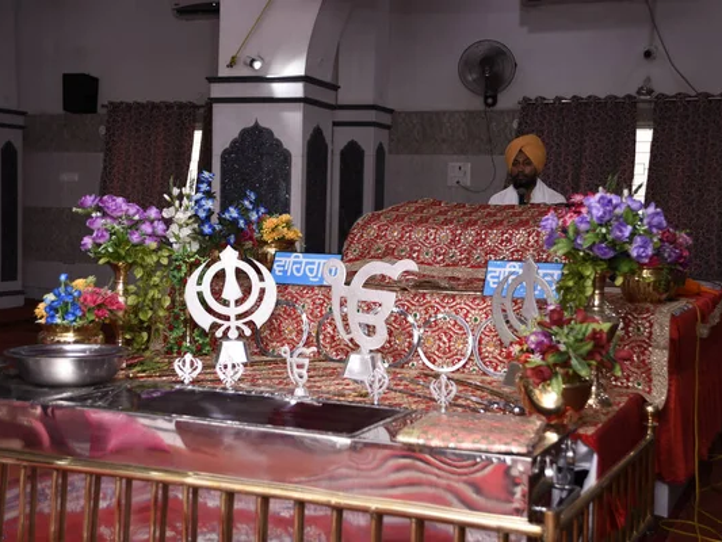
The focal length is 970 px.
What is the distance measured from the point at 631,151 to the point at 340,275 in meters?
5.86

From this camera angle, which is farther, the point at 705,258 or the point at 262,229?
the point at 705,258

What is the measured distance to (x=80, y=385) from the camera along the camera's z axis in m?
3.35

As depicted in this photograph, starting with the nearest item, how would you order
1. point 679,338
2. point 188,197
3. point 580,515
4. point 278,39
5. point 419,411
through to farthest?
point 580,515
point 419,411
point 679,338
point 188,197
point 278,39

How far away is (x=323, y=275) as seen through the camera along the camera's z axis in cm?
462

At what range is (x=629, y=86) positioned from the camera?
9327 mm

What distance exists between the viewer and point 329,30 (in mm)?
8083

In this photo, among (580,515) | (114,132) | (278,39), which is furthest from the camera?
(114,132)

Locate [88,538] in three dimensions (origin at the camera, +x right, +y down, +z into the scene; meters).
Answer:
(-0.79, 0.78, 2.84)

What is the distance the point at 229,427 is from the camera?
9.29 ft

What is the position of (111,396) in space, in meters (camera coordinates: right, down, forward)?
(-0.83, 0.42, 3.26)

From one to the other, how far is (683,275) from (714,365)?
0.87 meters

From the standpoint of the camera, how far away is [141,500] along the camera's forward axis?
2937mm

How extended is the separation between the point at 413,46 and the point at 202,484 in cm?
814

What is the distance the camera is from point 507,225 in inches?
194

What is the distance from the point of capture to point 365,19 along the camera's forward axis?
959 centimetres

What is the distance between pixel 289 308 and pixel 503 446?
7.68ft

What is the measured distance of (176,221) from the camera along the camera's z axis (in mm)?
4655

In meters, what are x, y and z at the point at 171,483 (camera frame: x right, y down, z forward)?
(-0.53, 0.59, 2.72)

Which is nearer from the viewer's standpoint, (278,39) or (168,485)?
(168,485)

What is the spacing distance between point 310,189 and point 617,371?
524cm

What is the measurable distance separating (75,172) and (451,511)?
34.0 feet

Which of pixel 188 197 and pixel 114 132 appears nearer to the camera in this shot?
pixel 188 197
